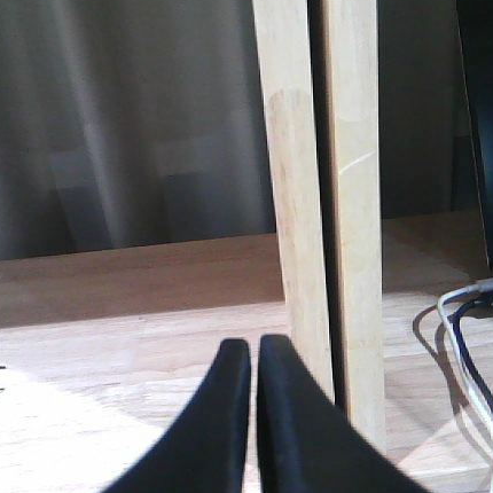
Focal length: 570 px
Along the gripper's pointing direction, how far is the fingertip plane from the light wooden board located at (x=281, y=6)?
107 millimetres
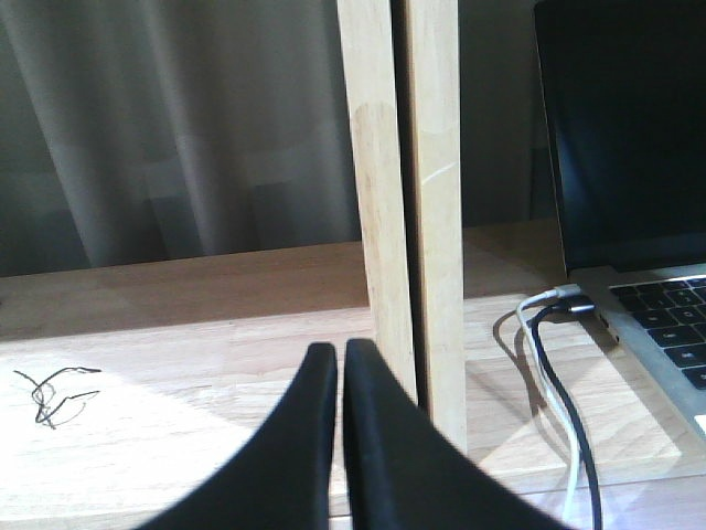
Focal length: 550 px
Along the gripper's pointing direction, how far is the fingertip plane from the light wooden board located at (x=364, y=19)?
107 millimetres
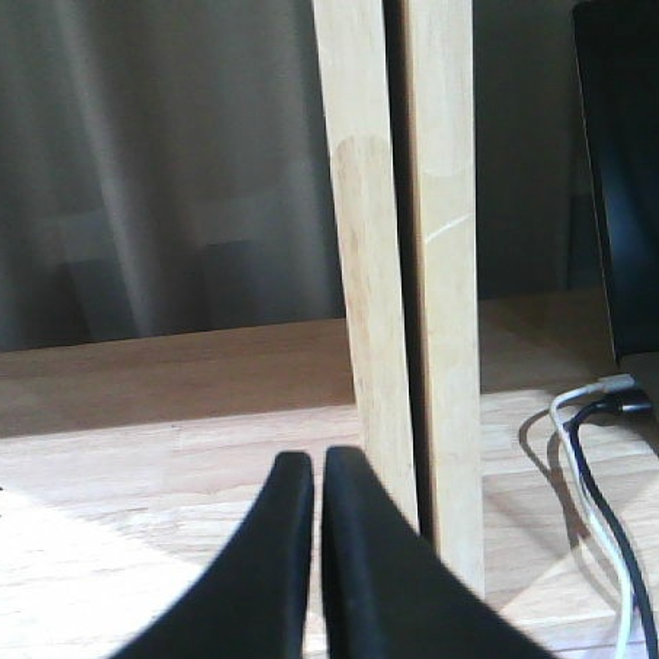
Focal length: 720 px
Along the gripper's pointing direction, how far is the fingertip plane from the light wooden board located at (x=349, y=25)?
107 millimetres
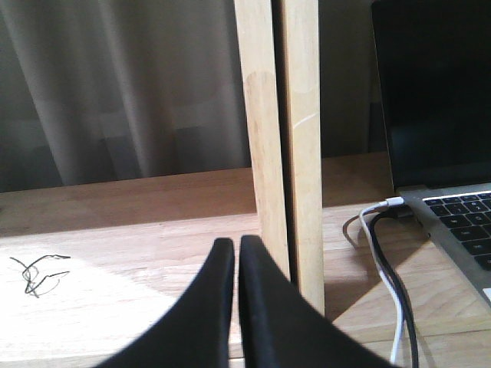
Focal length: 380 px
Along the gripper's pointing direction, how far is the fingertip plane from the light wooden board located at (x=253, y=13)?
107 millimetres
